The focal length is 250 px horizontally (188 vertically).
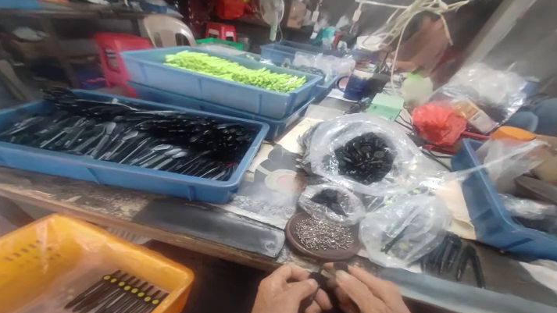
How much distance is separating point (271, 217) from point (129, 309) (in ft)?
1.584

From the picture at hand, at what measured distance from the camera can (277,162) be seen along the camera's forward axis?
1.831ft

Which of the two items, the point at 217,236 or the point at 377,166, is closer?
the point at 217,236

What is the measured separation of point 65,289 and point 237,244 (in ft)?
1.861

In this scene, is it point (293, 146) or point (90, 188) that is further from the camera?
point (293, 146)

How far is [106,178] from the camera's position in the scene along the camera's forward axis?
381mm

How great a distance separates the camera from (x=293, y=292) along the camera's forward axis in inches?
8.21

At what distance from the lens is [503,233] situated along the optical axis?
0.356 meters

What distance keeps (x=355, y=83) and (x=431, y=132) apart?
0.404 m

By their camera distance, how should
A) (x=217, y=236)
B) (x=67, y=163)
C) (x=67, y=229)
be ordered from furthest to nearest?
(x=67, y=229), (x=67, y=163), (x=217, y=236)

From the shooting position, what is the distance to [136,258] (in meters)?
0.425

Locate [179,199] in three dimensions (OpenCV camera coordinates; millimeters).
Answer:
(-163, 93, 395)

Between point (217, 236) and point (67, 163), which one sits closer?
point (217, 236)

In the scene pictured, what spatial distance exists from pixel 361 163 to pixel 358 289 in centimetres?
34.5

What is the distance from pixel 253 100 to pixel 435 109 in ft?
2.315

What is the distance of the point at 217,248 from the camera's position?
1.045ft

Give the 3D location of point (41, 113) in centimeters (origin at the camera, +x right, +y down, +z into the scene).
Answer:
(-42.4, -9.8, 47.8)

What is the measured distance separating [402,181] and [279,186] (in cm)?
22.4

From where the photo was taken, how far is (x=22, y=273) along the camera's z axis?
1.450ft

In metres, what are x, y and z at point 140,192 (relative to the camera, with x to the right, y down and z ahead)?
(-0.229, 0.078, 0.401)

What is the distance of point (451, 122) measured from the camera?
90.2cm

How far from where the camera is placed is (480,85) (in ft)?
3.006

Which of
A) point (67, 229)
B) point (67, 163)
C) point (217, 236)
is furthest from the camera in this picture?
point (67, 229)
